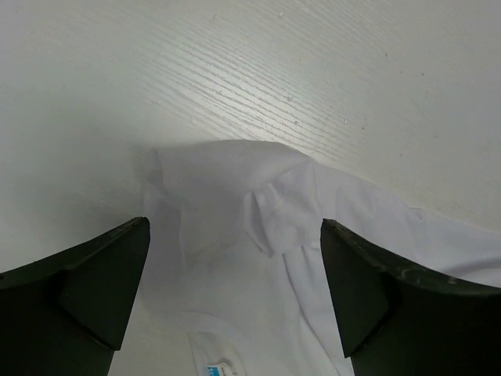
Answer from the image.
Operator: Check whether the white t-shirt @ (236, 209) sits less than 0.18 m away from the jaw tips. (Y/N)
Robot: Y
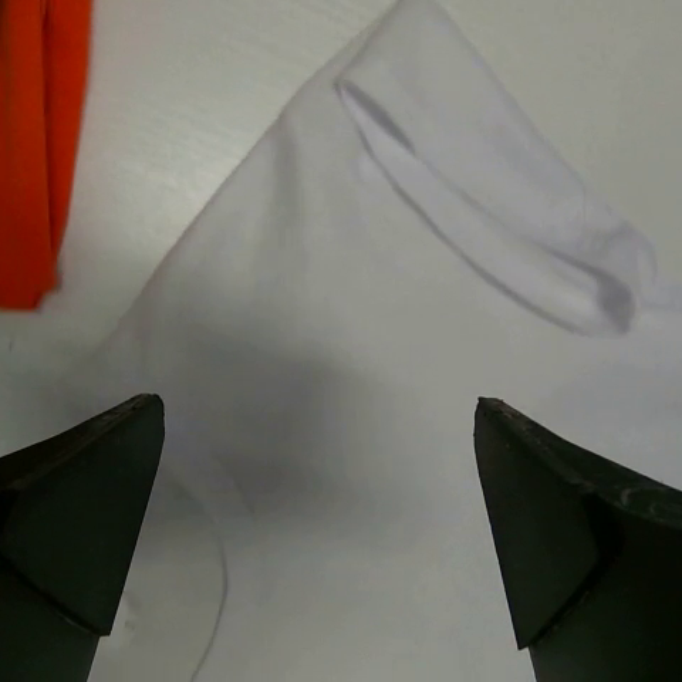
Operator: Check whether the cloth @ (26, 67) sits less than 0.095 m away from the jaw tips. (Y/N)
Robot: N
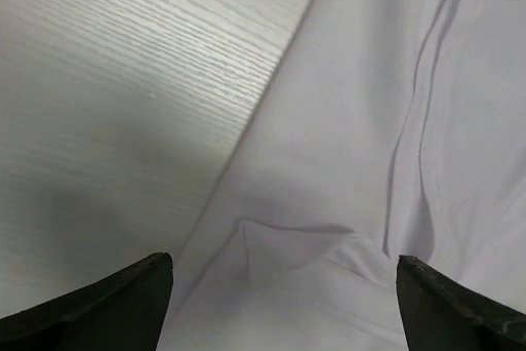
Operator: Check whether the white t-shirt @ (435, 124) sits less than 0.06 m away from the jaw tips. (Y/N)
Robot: N
